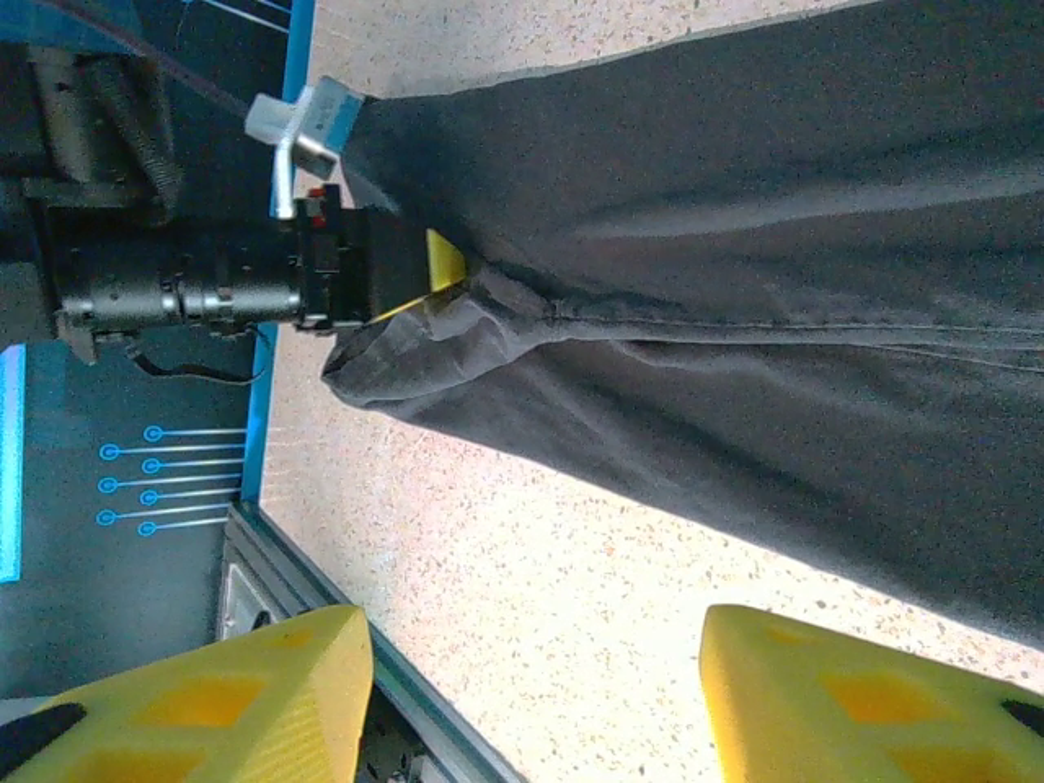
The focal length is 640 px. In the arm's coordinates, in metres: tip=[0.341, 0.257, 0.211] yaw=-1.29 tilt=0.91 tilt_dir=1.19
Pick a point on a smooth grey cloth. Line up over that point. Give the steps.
Smooth grey cloth: pixel (747, 309)
Spot straight below the gripper: (921, 509)
Gap right in the picture ≈ -0.064 m
Gap up in the picture ≈ 0.083 m
Picture right, in the arm's axes = (cos(yaw), sin(yaw)) = (cos(-1.29), sin(-1.29)) = (0.277, -0.961)
Picture up, in the arm's axes = (-sin(yaw), cos(yaw)) = (0.961, 0.277)
Move = gap right × picture right + gap up × picture up = -0.064 × (0.277, -0.961) + 0.083 × (0.961, 0.277) = (0.062, 0.084) m
New position = tip + move = (0.341, 0.257) + (0.062, 0.084) = (0.403, 0.341) m
Distance to move = √(0.062² + 0.084²) = 0.104 m
Lined up before moving (within 0.02 m)? 0.104 ≥ 0.02, so no
